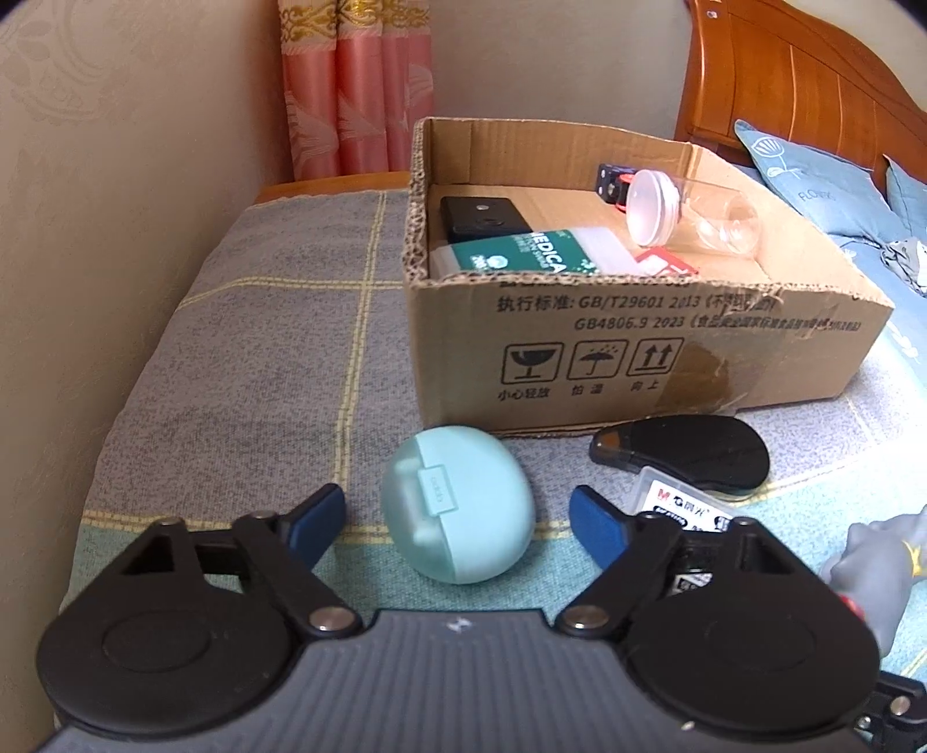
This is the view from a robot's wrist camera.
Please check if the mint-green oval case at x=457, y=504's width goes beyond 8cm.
no
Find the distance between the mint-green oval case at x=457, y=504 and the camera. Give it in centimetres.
13.5cm
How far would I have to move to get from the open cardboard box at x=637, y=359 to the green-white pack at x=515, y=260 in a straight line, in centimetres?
6.1cm
